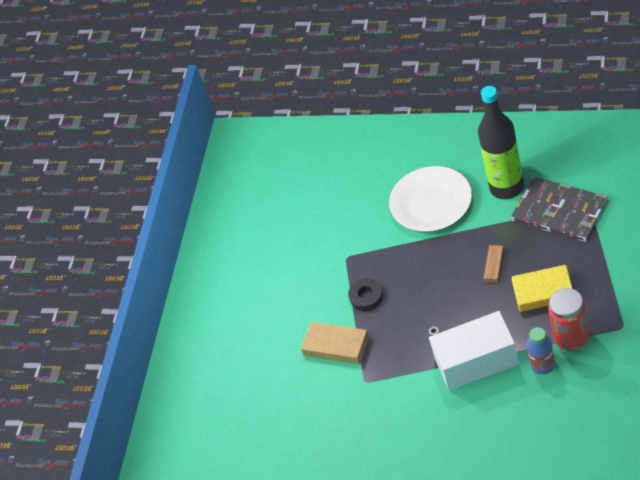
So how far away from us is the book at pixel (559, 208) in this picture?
11.1 ft.
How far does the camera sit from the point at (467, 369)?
10.3 ft.
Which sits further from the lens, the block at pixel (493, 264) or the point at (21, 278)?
The point at (21, 278).
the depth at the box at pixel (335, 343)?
10.7 ft.
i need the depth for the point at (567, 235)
11.0 ft.
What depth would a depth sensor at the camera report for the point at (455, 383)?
10.4 ft.
